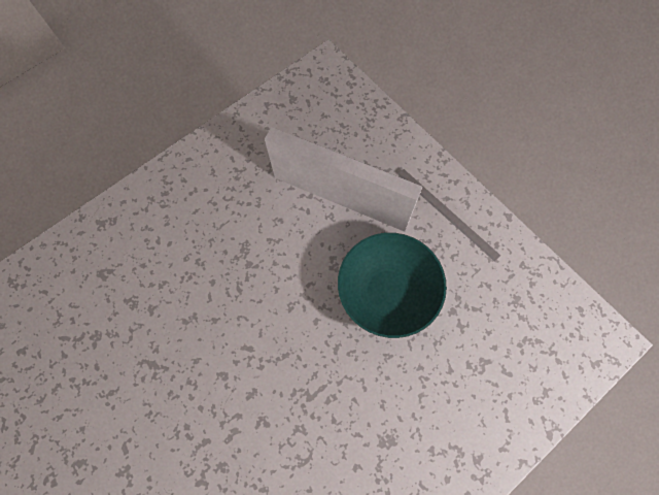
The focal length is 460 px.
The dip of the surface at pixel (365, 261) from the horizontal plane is 46°.
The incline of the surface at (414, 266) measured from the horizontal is 43°.
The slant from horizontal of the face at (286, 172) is 90°.
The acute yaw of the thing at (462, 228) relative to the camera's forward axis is 40°.
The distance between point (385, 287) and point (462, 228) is 0.142 m.
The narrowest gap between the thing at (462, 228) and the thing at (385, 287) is 0.078 m.
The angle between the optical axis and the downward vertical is 19°.
